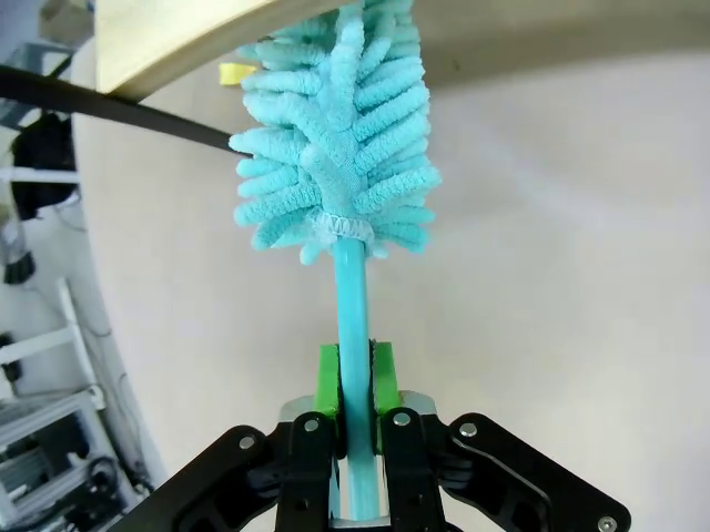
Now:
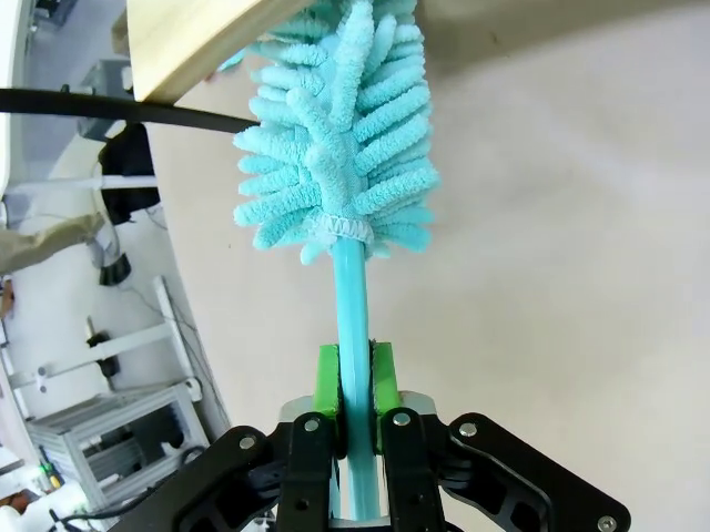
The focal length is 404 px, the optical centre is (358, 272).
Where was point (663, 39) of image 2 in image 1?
[621, 82]
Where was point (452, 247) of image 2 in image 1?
[395, 271]
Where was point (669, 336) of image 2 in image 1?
[604, 359]
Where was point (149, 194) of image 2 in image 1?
[58, 190]
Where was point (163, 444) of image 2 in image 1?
[70, 455]
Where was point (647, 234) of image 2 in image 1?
[588, 265]
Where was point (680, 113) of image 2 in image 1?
[628, 153]
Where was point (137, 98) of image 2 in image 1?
[100, 89]
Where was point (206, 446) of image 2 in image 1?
[114, 456]
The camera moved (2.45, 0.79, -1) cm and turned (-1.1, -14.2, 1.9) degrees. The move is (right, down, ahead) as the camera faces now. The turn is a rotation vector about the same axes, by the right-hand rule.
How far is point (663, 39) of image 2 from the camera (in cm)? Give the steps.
Match in image 1: (621, 82)
Lens distortion: too large to triangulate
Depth ≈ 15.8 cm
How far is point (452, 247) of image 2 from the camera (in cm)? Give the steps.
Match in image 1: (395, 271)
Lens distortion: small
With the camera's turn undone = (395, 271) rotated by (1.1, 14.2, -1.9) degrees = (500, 260)
Disparity in x = 500 − 452 = 48 px
Pixels from centre = 500 − 358 = 142 px
Depth = (focal length × move right − pixels from centre × move ahead) / disparity = (404 × 2.45 − 142 × (-1)) / 48 = (989.8 − (-142)) / 48 = 1131.8 / 48 = 23.6 cm
